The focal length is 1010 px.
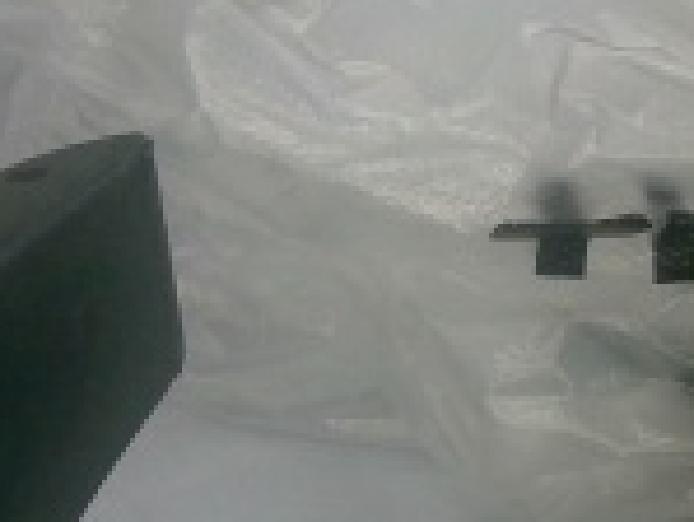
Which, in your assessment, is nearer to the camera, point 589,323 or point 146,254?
point 146,254

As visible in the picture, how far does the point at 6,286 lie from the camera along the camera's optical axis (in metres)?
0.074

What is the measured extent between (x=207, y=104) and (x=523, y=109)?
0.129ft

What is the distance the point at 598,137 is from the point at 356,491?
0.066 metres

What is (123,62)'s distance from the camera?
0.143 m

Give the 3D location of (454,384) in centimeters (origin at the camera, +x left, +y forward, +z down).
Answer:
(-1.3, 12.6, 1.5)

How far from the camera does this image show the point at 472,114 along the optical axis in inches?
4.86

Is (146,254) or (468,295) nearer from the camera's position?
(146,254)

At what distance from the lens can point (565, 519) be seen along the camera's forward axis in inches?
4.98

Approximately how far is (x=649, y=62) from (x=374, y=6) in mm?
35

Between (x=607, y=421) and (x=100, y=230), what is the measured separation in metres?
0.064

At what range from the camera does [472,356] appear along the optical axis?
123 mm

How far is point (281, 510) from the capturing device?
15.4cm

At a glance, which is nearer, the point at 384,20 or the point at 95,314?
the point at 95,314

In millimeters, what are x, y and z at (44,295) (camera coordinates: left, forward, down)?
(20, 78, 2)

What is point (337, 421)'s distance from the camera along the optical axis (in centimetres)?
15.9

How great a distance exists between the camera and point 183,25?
13.5 cm

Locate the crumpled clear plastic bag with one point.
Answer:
(649,104)
